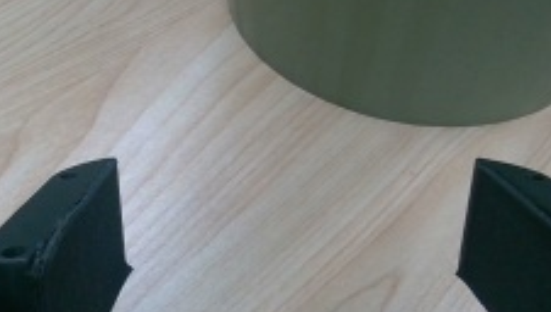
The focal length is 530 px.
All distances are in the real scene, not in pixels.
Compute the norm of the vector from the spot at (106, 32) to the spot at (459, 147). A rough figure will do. 148 millimetres.
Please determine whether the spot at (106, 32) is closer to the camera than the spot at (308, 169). No.
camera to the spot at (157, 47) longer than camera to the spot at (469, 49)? Yes.
